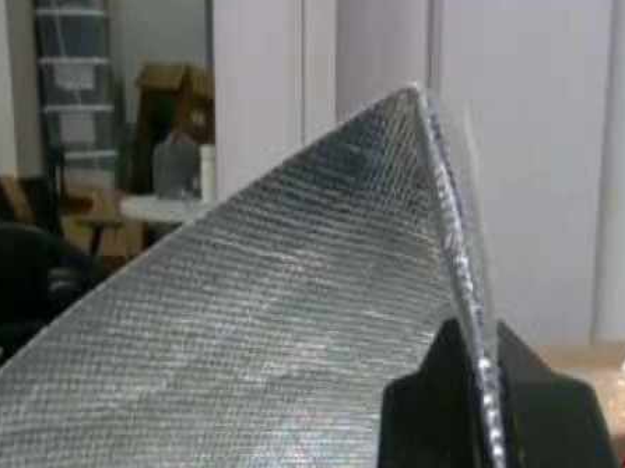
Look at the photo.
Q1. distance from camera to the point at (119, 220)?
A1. Approx. 278.3 centimeters.

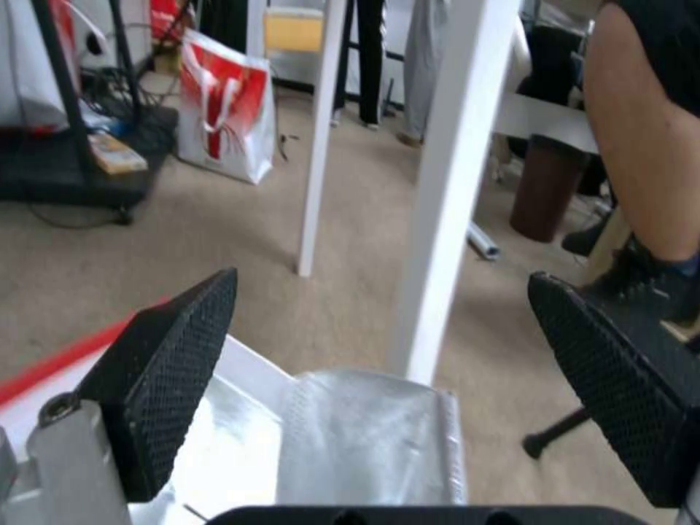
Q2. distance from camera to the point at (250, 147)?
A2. Approx. 116.7 centimeters.

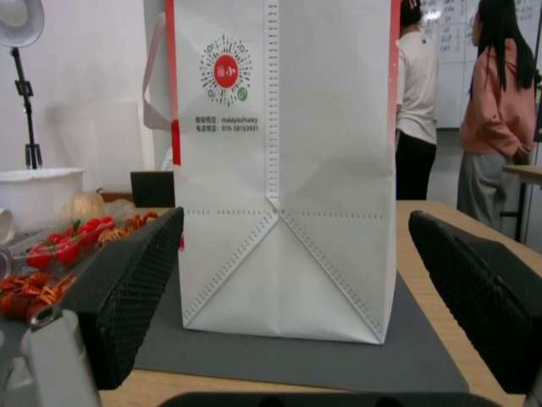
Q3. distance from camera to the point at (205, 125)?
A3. Approx. 24.0 centimeters.

